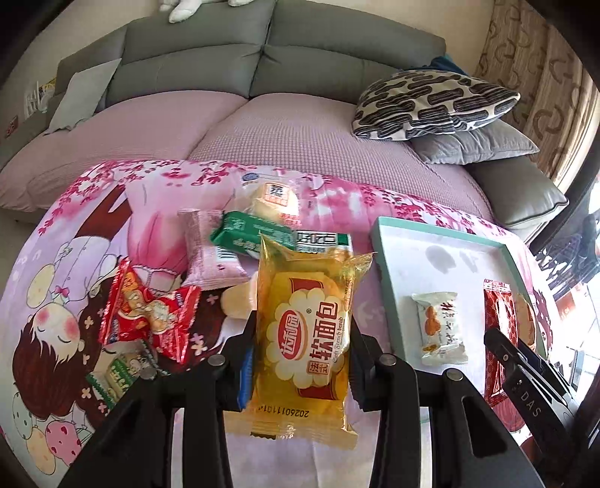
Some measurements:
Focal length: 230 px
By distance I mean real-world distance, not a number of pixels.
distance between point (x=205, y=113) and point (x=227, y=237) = 56.2 centimeters.
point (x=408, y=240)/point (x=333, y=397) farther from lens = Point (x=408, y=240).
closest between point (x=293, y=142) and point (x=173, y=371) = Point (x=173, y=371).
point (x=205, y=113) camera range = 53.1 centimeters.
